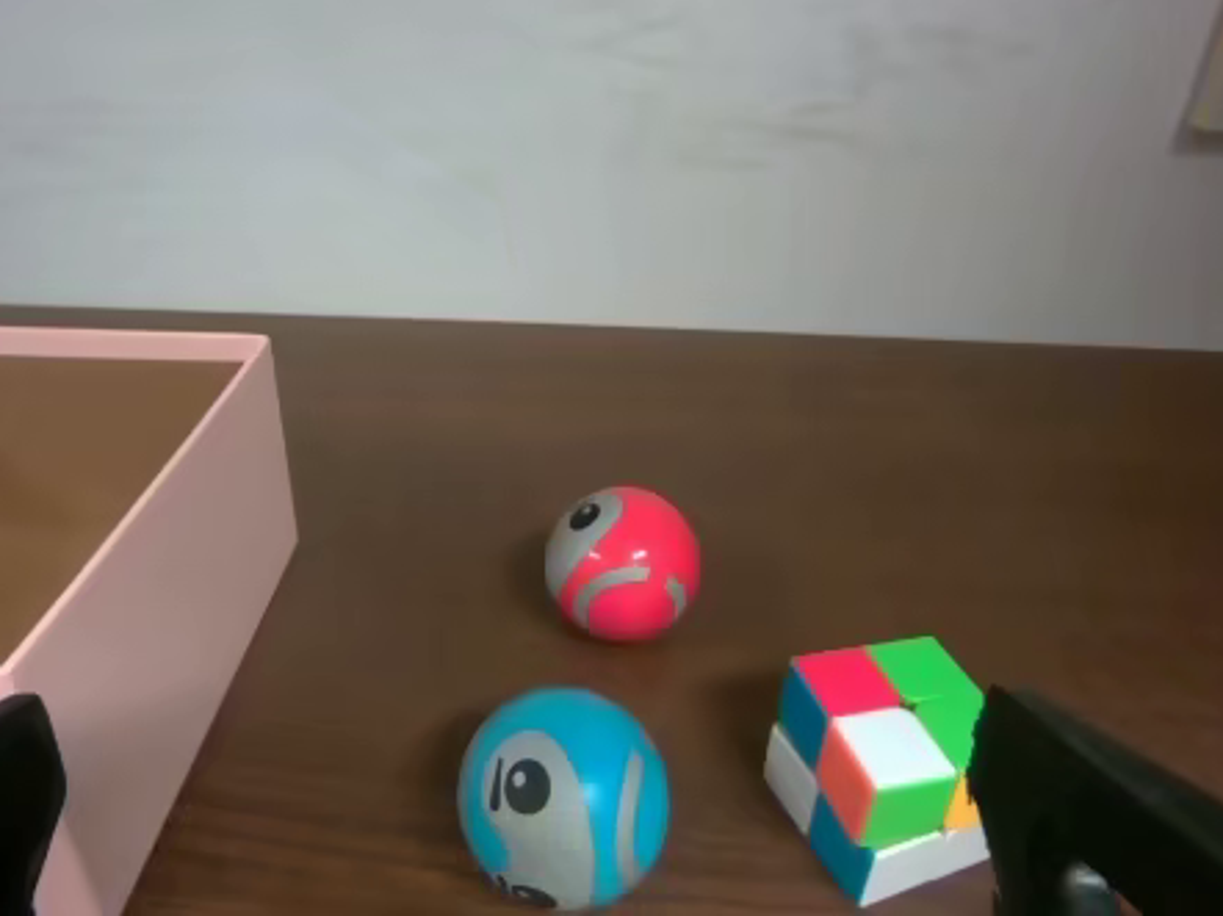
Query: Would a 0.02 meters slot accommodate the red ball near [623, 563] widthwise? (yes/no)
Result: No.
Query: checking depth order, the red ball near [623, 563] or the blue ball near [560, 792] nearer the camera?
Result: The blue ball is closer.
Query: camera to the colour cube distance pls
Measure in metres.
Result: Somewhere near 0.243 meters.
